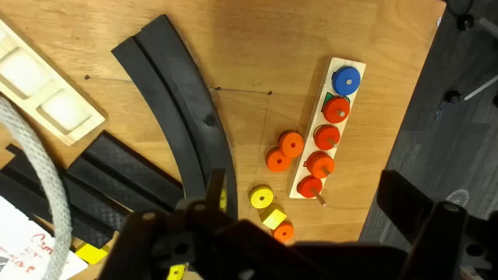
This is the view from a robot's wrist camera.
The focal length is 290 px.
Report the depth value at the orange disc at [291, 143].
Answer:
39.5 cm.
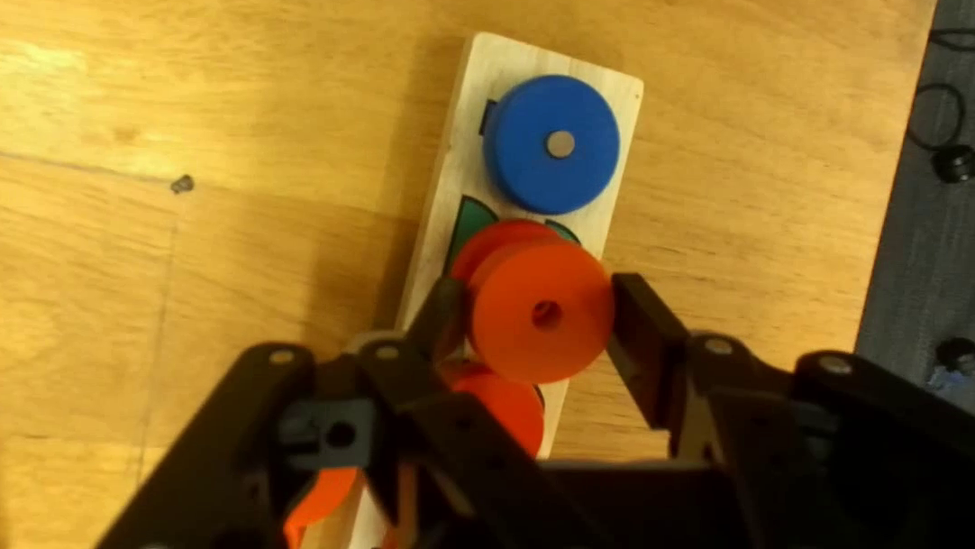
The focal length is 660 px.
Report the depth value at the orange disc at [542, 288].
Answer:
15.6 cm.
